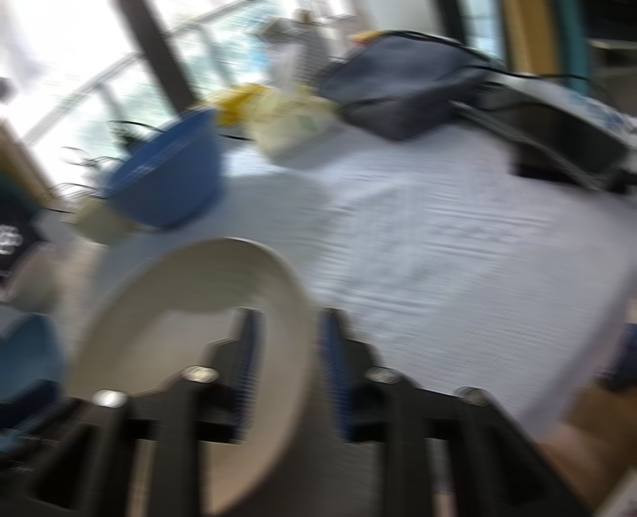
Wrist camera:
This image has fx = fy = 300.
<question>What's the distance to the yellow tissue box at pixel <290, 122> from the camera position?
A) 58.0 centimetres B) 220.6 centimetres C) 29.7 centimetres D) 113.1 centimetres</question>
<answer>C</answer>
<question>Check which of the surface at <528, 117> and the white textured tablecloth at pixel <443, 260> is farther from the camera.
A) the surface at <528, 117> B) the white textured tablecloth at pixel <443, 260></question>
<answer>A</answer>
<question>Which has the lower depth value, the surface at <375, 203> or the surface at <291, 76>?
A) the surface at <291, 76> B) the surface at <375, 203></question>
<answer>B</answer>
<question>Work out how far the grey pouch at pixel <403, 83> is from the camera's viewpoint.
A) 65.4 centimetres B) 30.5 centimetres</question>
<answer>B</answer>
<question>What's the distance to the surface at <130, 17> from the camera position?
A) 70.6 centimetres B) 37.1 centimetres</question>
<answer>B</answer>
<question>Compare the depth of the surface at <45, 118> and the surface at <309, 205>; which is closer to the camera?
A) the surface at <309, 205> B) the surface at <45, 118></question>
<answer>A</answer>
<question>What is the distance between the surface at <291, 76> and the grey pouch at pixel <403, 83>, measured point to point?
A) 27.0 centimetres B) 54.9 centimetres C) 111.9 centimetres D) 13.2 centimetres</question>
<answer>D</answer>
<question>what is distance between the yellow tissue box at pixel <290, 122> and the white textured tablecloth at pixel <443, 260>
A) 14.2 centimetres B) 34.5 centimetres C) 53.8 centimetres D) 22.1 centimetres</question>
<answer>D</answer>
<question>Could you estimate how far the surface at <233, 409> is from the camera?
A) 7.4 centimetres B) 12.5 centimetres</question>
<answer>A</answer>
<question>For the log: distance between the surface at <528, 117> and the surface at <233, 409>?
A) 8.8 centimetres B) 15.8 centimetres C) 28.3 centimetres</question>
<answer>C</answer>
